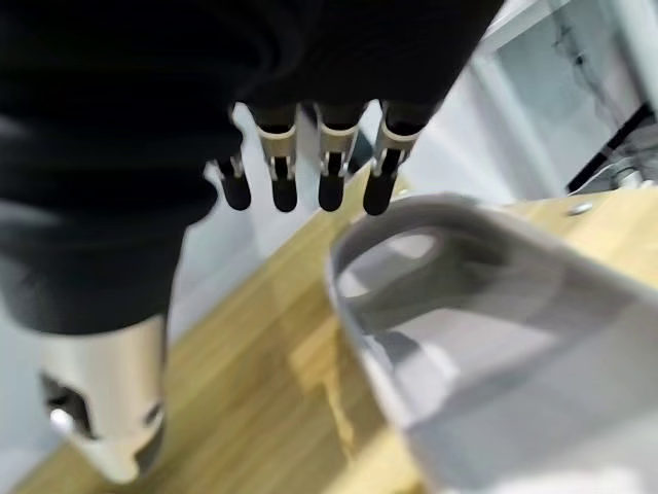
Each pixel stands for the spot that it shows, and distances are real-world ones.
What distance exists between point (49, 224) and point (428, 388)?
19.8cm

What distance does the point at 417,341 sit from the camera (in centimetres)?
21.8

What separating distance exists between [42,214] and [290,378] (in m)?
0.200

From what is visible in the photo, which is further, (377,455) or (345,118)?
(377,455)

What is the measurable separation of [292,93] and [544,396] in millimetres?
193

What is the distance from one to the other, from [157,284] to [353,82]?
6.0 centimetres

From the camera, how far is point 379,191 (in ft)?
0.478

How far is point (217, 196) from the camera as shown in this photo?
64mm

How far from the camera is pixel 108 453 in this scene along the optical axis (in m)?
0.073

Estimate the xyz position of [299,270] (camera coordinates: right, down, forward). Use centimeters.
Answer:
(-1.1, 0.6, 24.8)

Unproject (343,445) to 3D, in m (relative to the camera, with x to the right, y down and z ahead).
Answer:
(0.019, 0.116, 0.208)

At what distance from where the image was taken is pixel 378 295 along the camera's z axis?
241 mm

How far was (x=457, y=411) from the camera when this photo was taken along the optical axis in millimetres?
181

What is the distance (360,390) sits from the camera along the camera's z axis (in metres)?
0.219

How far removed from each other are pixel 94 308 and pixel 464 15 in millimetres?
87

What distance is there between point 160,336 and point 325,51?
0.067 metres

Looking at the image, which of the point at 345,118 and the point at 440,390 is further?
the point at 440,390

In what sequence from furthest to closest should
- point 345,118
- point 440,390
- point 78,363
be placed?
point 440,390
point 345,118
point 78,363

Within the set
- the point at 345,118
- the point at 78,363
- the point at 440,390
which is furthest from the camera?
the point at 440,390

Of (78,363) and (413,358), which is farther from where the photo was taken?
(413,358)

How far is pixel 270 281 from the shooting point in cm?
24.6

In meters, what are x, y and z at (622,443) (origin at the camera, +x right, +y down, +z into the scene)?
(0.137, 0.080, 0.142)

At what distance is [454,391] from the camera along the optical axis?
190 mm
